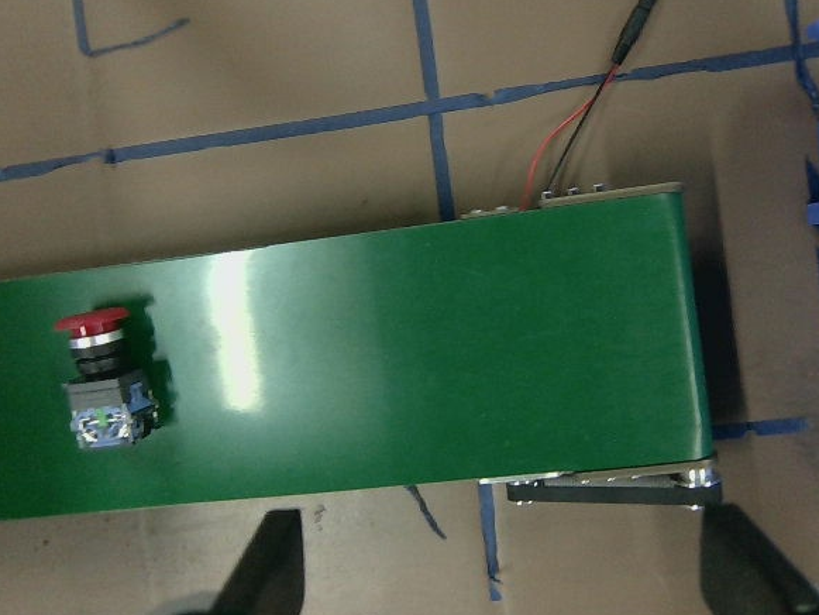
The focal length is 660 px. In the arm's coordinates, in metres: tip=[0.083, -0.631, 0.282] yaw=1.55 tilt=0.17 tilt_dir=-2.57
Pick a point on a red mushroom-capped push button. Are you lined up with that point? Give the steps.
Red mushroom-capped push button: at (100, 320)
Spot straight below the gripper: (509, 396)
Error right in the image ≈ -0.237 m
Error up in the image ≈ 0.048 m
Image right, in the arm's axes = (cos(yaw), sin(yaw)) = (cos(1.55), sin(1.55)) = (0.021, 1.000)
Image up, in the arm's axes = (-sin(yaw), cos(yaw)) = (-1.000, 0.021)
Move = error right × image right + error up × image up = -0.237 × (0.021, 1.000) + 0.048 × (-1.000, 0.021) = (-0.053, -0.236) m
Goal = tip + move = (0.083, -0.631) + (-0.053, -0.236) = (0.030, -0.867) m
Length of the move = √((-0.053)² + (-0.236)²) = 0.242 m
Lined up (within 0.02 m)? 0.242 ≥ 0.02, so no
